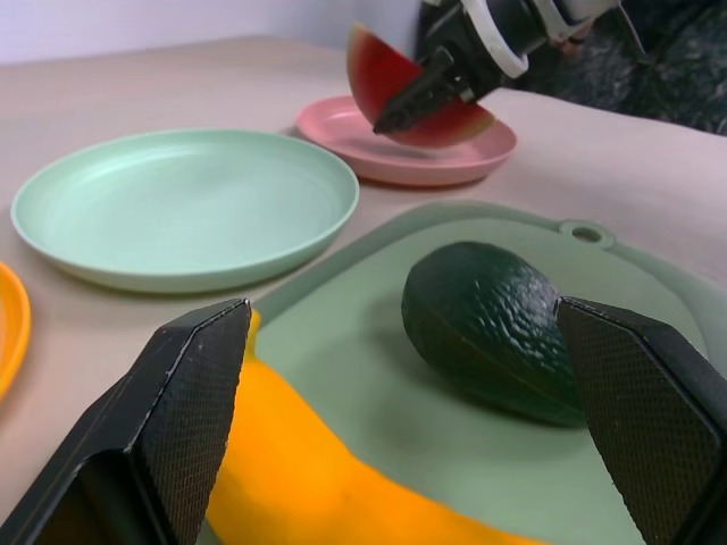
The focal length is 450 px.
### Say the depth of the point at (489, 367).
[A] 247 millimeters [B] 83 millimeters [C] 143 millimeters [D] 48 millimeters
[C] 143 millimeters

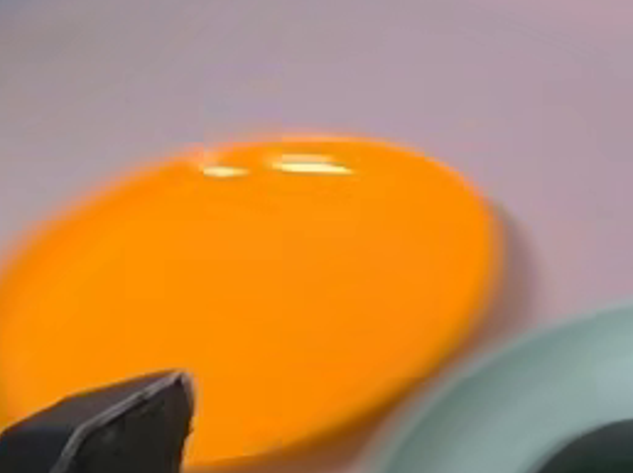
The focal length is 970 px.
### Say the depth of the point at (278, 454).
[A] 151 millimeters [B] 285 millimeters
[B] 285 millimeters

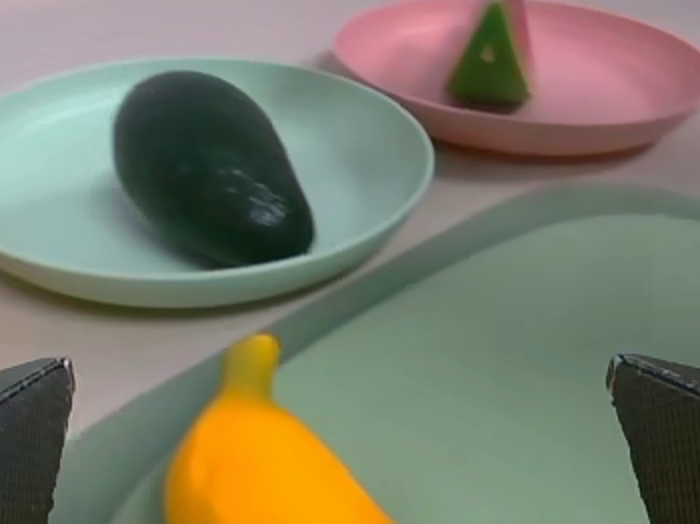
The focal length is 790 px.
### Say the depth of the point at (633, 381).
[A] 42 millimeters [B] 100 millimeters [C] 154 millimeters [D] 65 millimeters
[B] 100 millimeters

